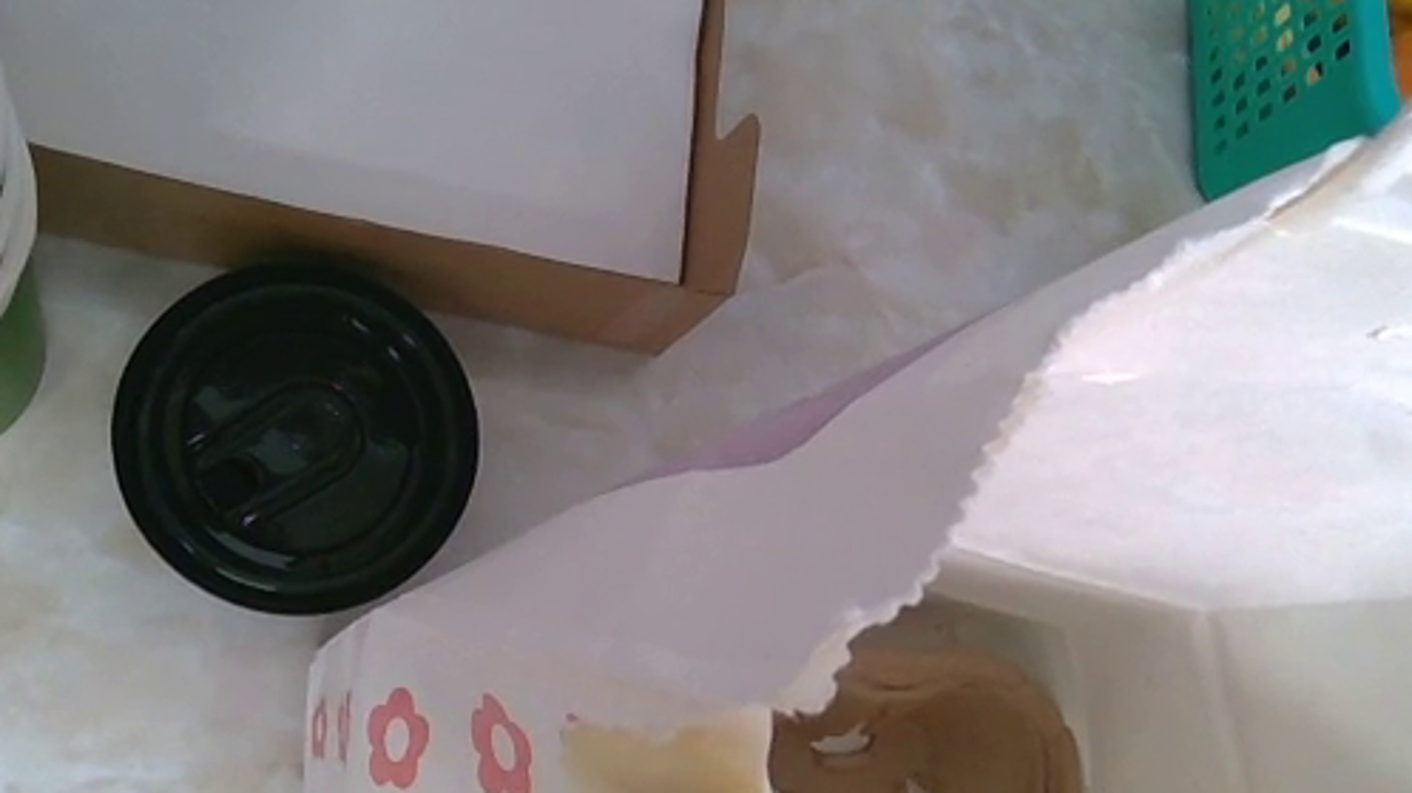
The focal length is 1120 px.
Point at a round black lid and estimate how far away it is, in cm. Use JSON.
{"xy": [296, 439], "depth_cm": 29.7}
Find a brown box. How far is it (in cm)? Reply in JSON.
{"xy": [365, 29], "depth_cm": 33.1}
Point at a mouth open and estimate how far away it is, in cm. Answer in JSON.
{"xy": [1242, 538], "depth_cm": 24.6}
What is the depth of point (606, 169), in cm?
35.2
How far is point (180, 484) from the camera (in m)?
0.279
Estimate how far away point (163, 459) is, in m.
0.277
